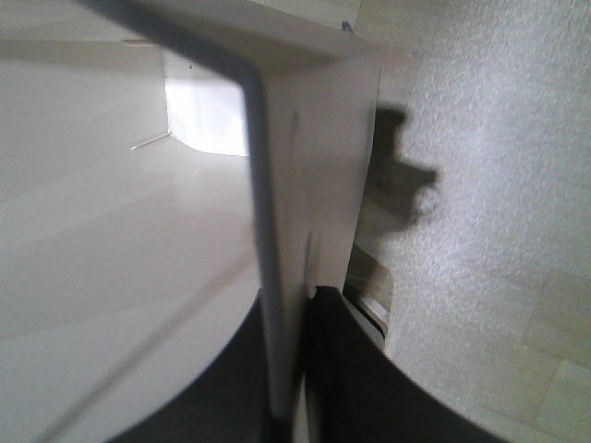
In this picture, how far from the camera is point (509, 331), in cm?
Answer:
70.4 centimeters
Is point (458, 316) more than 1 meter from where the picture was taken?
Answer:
no
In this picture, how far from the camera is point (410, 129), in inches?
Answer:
27.8 inches
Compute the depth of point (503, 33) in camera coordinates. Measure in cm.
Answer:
63.3 centimeters
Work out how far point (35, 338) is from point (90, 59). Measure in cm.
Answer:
26.2 centimeters
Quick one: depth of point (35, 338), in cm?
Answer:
26.2 centimeters
